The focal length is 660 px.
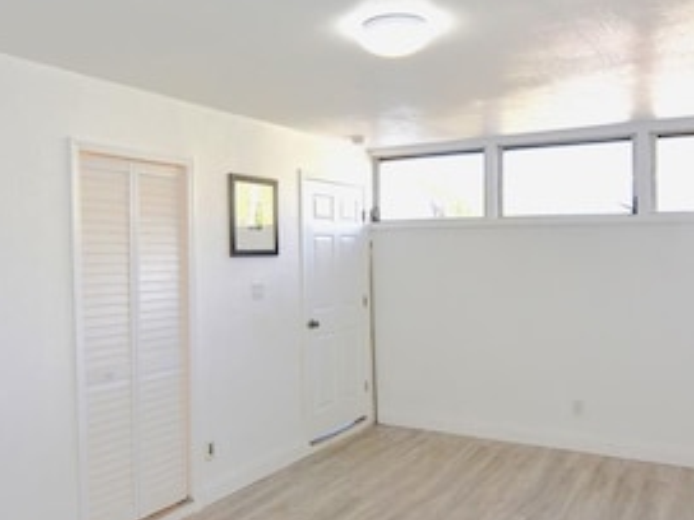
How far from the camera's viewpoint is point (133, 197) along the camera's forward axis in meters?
3.48

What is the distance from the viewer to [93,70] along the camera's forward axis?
10.1 feet

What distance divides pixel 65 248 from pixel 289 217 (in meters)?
1.76

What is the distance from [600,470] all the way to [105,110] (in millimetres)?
3722

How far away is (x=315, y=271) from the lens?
4.82 m

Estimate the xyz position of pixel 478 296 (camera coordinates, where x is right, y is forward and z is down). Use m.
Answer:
(1.02, 5.10, 0.29)

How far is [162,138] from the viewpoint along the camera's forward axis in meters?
3.61

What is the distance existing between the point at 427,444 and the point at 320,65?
10.1 ft

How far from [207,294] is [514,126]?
2.31 meters

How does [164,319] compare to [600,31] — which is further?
[164,319]

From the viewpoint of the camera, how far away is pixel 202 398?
12.6 feet

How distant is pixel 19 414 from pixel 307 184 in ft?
8.16

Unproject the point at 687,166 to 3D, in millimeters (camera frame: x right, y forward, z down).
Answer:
(2277, 4406, -618)

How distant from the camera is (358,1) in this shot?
2.23 meters

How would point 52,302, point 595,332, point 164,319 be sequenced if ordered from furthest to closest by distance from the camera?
point 595,332 > point 164,319 > point 52,302

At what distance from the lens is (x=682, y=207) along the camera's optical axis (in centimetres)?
441

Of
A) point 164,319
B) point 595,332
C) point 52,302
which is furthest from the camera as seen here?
point 595,332

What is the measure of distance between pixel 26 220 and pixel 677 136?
398cm

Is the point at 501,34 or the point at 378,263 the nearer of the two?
the point at 501,34

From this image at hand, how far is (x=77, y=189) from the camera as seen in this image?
3.10 metres

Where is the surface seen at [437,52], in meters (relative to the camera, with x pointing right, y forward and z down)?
(0.39, 2.83, -0.88)

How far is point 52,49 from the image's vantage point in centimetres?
277

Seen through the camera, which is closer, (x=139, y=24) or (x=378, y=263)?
(x=139, y=24)
